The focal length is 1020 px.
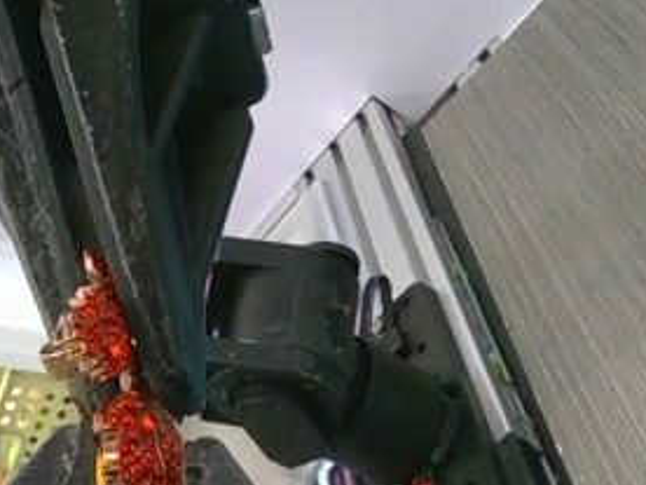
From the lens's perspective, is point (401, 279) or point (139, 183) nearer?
point (139, 183)

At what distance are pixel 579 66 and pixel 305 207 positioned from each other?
24.2 centimetres

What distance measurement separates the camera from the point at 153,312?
0.143 meters

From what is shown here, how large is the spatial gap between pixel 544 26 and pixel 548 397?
0.252 m

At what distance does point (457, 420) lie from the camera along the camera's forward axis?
513 millimetres

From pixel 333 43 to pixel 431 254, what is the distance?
0.191 meters

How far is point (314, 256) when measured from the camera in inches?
18.47

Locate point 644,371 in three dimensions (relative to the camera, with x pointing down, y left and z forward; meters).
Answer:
(0.056, -0.135, 0.455)

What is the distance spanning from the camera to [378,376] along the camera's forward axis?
1.588 feet

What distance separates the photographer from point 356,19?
28.29 inches

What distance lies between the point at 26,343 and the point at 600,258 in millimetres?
274

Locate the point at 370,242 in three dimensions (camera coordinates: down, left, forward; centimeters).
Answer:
(0.1, -2.9, 67.8)

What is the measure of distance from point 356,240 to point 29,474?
58.1 cm

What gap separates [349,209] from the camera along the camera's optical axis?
715 millimetres

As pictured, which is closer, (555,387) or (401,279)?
(555,387)

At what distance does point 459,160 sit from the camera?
64.7cm

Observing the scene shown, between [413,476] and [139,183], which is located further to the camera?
[413,476]

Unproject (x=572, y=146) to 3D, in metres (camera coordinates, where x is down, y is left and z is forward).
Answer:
(-0.049, -0.128, 0.567)

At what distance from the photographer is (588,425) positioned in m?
0.464

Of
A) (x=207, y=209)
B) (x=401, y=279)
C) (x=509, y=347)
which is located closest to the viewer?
(x=207, y=209)

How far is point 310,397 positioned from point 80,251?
303 millimetres

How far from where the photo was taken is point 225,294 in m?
0.458

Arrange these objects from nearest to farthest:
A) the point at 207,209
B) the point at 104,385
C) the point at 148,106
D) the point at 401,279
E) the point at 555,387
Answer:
the point at 104,385 < the point at 148,106 < the point at 207,209 < the point at 555,387 < the point at 401,279
